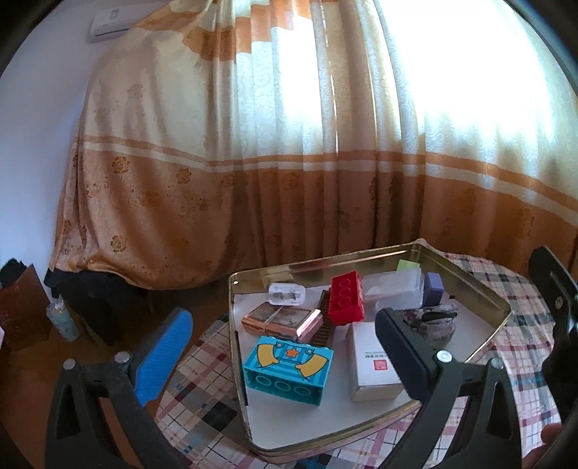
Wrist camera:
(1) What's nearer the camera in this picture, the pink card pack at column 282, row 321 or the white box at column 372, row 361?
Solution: the white box
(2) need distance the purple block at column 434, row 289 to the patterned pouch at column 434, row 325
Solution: 0.053 metres
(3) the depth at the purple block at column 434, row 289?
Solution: 0.203 metres
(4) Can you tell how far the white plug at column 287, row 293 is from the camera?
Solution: 0.221 metres
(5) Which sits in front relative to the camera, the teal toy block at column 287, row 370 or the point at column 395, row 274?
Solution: the teal toy block at column 287, row 370
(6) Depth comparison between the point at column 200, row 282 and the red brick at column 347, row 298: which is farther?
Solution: the point at column 200, row 282
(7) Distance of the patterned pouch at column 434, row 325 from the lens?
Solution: 0.166 metres
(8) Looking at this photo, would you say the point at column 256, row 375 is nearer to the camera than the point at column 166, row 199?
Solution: yes
